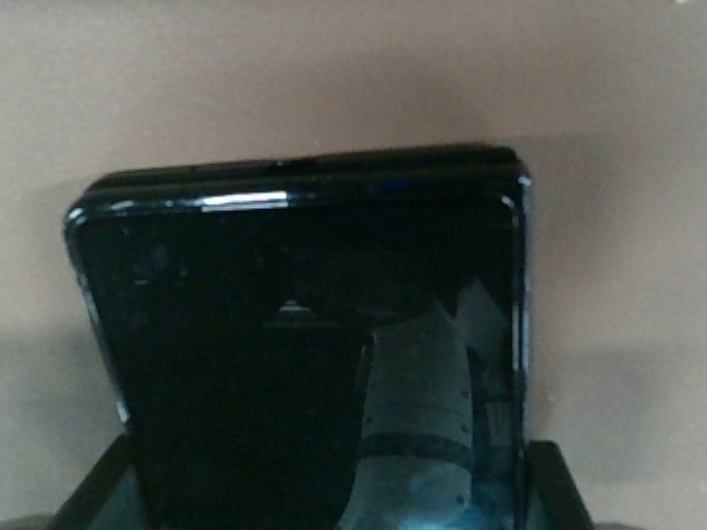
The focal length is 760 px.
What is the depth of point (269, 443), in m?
0.133
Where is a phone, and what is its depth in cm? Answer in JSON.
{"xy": [308, 322], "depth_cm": 12.2}
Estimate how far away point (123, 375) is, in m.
0.127
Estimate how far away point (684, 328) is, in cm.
13.7
